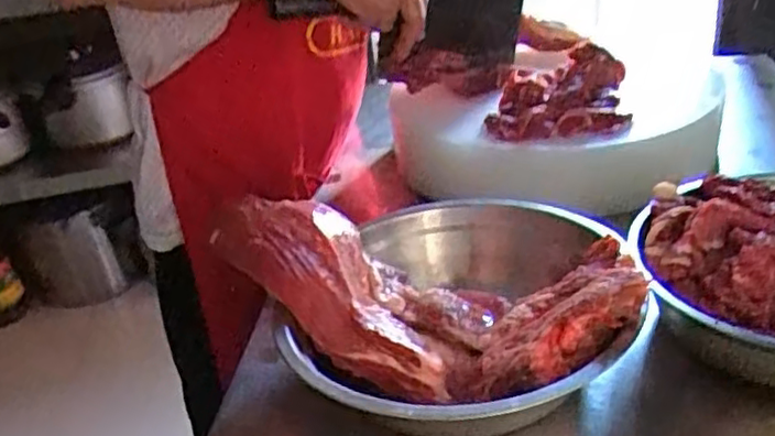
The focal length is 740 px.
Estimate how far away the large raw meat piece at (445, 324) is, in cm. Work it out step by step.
Endpoints: (212, 244), (647, 296)
True span ≈ 32.9 cm
Span in pixels = √((647 − 212)² + (296 − 244)²) = 438 px
Depth = focal length × true span ÷ span in pixels = 740 × 32.9 ÷ 438 = 55.6 cm
